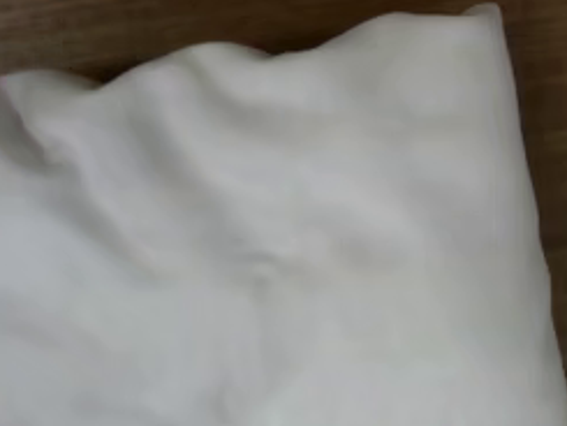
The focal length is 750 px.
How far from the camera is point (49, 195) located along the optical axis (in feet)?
0.629

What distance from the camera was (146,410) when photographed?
207 mm

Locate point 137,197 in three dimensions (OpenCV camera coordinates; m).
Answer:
(-0.033, -0.004, 0.187)

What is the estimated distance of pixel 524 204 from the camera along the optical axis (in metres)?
0.176

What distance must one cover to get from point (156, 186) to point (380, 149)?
0.175 feet

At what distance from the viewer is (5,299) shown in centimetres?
20.3

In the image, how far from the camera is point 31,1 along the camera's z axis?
194mm

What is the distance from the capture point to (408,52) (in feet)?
0.564

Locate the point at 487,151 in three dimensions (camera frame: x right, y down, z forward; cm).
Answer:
(4.8, -1.5, 17.3)

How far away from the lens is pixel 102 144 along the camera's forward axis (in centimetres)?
19.1

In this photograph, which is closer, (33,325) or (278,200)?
(278,200)

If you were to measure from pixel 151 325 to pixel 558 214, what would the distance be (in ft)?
0.362

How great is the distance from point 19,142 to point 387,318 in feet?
0.324

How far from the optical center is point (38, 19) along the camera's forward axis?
19.5cm

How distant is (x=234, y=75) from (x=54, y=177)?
4.9 cm

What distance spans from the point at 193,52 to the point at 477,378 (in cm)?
10.8

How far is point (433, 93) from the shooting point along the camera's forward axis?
6.81 inches

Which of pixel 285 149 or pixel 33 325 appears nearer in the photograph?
pixel 285 149

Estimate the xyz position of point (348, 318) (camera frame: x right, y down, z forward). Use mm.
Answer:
(17, 27, 191)

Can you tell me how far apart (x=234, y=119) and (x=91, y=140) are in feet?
0.115
